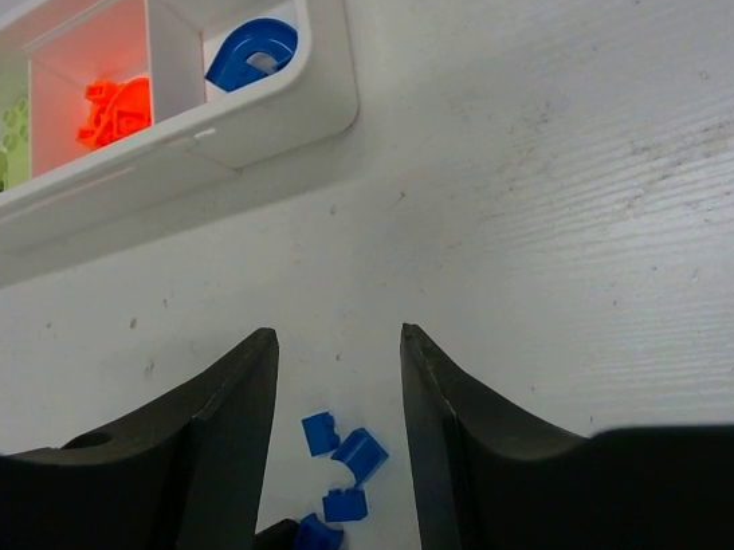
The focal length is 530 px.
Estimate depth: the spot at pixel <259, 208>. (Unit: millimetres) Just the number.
251
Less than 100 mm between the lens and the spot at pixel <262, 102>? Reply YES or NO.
NO.
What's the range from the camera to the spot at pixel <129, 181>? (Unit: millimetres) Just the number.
237
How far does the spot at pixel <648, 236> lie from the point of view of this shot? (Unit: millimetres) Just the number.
181
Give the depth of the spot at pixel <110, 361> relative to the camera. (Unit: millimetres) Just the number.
282
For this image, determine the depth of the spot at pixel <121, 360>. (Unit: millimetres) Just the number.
278
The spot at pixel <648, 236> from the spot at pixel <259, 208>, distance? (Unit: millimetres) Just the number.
164
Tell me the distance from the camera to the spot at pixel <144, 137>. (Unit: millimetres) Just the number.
199
